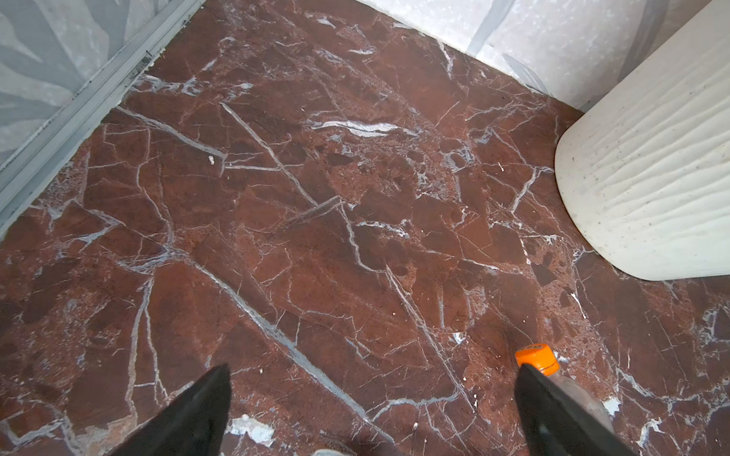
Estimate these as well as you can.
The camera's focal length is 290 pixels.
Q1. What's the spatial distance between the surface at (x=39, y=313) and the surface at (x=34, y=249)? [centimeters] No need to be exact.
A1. 5

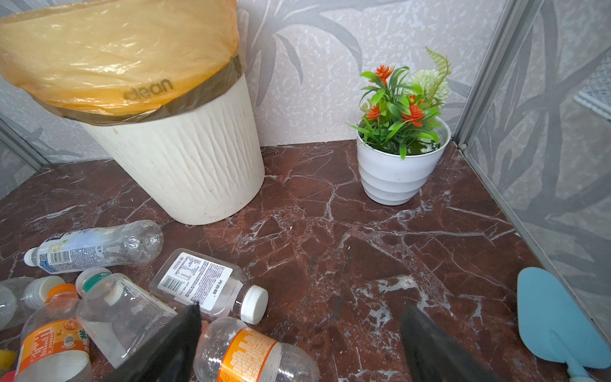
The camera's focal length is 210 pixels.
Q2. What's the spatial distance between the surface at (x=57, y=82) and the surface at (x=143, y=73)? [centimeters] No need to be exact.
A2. 8

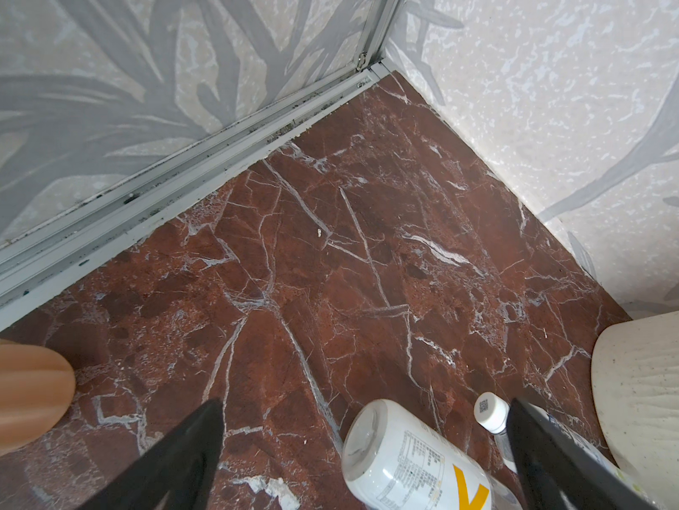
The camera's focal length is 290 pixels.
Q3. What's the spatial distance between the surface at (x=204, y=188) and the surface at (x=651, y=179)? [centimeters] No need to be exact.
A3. 54

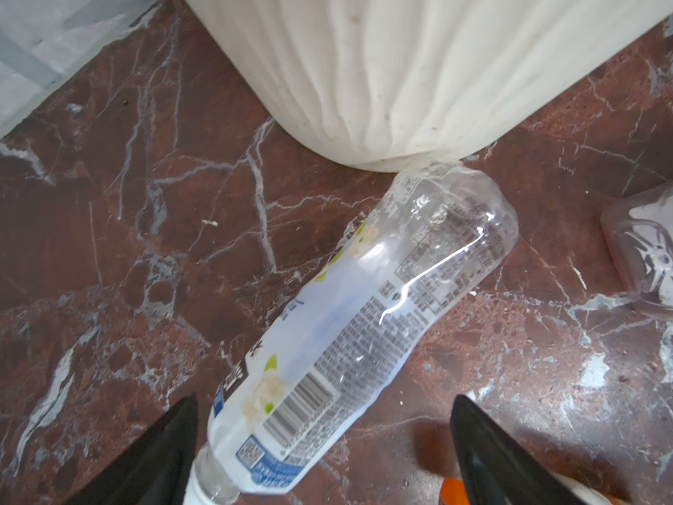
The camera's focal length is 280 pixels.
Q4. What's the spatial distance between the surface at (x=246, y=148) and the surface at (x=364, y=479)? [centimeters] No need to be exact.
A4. 22

